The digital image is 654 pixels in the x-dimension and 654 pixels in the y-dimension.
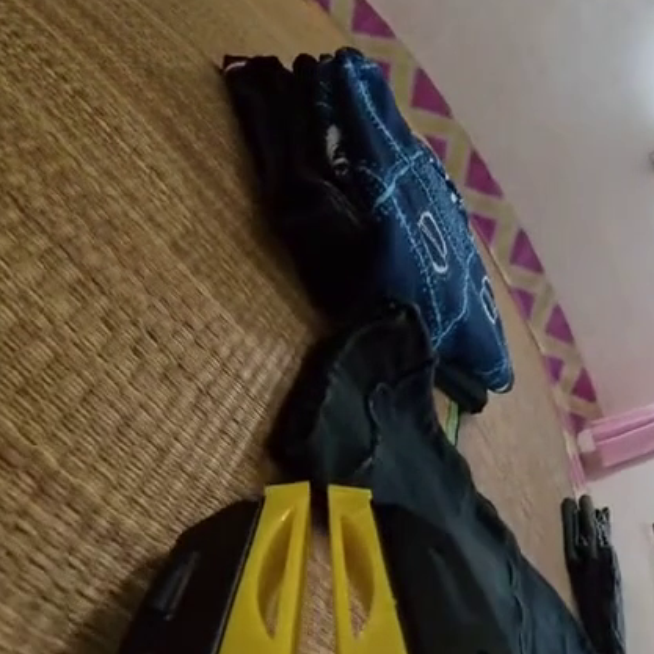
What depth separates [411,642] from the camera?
6.3 centimetres

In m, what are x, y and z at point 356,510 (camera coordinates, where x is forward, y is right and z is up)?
(0.103, 0.007, -0.045)

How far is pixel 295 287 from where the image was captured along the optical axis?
278 millimetres

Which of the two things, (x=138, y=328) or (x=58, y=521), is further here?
(x=138, y=328)

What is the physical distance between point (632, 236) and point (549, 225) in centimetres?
37.4

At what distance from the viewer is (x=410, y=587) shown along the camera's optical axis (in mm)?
75

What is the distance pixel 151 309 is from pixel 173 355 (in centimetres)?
2.1

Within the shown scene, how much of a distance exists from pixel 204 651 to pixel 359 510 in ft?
0.176

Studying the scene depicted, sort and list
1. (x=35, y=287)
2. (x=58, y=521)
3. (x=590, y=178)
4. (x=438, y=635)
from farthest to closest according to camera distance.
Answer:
(x=590, y=178) > (x=35, y=287) > (x=58, y=521) > (x=438, y=635)

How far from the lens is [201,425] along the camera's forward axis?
0.537 ft

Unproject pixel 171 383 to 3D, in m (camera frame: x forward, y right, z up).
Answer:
(0.163, -0.059, -0.019)

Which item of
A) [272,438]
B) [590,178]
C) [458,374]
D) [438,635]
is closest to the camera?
[438,635]

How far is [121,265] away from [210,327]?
4.8 cm

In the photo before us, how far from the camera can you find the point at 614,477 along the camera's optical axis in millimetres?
1833

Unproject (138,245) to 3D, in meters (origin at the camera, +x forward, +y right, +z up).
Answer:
(0.188, -0.080, 0.039)

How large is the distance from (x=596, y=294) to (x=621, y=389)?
550 mm

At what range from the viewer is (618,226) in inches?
67.45

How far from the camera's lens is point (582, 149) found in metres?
1.634

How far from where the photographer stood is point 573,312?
195.4cm

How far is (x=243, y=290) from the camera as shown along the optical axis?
9.22 inches

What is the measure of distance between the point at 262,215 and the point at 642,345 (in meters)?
2.223

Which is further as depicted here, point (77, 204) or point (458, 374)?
point (458, 374)

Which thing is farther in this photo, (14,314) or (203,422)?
(203,422)
